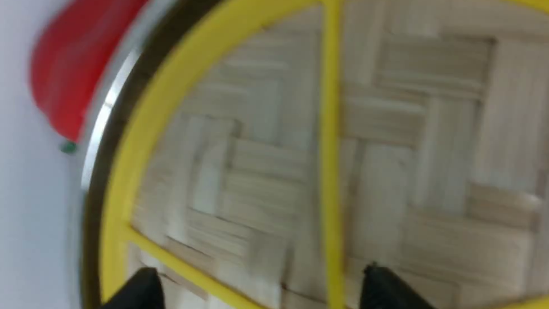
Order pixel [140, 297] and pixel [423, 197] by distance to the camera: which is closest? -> pixel [140, 297]
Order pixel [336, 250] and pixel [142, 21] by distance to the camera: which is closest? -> pixel [336, 250]
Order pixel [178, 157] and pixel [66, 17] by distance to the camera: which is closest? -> pixel [178, 157]
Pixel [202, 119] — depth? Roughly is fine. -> about 7 in
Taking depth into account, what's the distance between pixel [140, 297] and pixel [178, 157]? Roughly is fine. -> about 4 in
